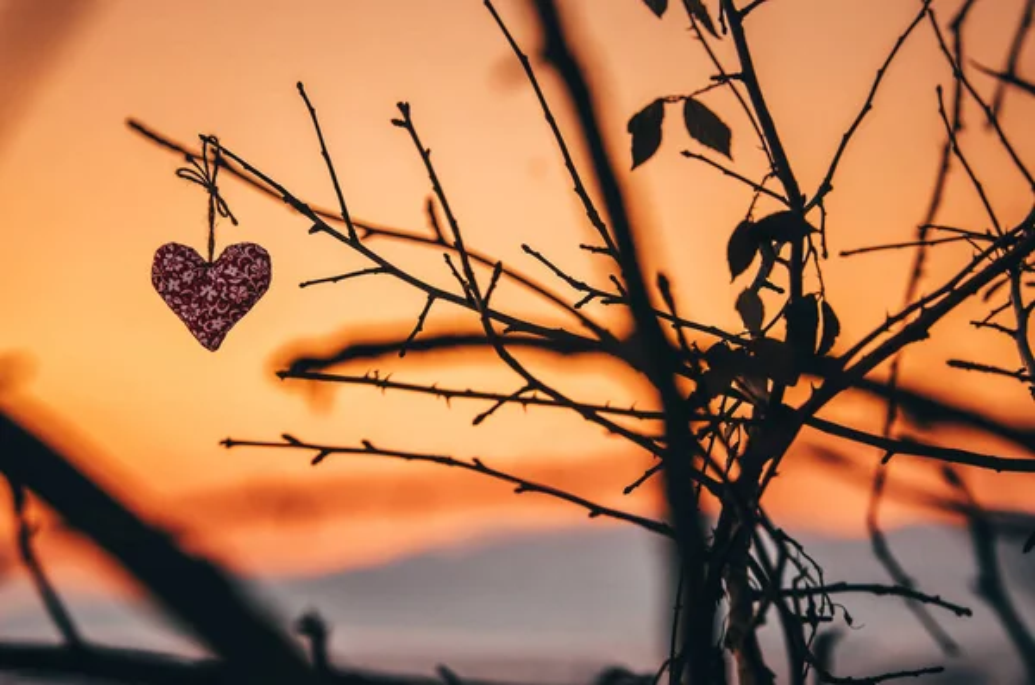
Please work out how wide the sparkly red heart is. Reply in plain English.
69mm, roughly.
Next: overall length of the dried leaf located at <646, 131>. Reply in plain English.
close to 35mm
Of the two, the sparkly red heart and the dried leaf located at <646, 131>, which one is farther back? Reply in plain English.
The sparkly red heart is deeper.
